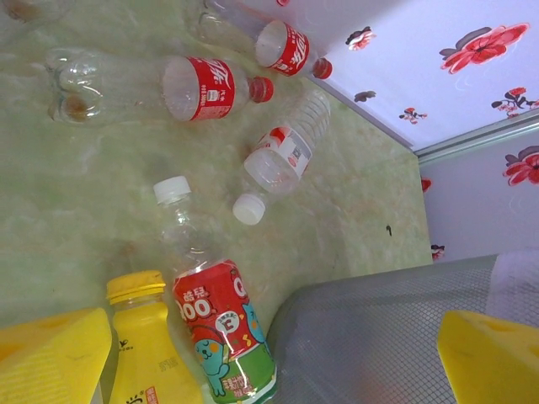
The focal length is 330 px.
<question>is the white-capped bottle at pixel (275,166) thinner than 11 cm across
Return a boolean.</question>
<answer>True</answer>
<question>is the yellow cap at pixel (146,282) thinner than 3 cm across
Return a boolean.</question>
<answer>True</answer>
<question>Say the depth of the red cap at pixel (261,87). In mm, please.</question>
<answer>About 402 mm.</answer>
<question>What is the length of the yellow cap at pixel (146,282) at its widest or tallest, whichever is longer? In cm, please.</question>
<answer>around 4.2 cm</answer>
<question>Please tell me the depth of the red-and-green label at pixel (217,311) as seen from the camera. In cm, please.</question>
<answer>It's 27.2 cm away.</answer>
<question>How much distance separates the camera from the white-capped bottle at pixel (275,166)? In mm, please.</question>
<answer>About 374 mm from the camera.</answer>
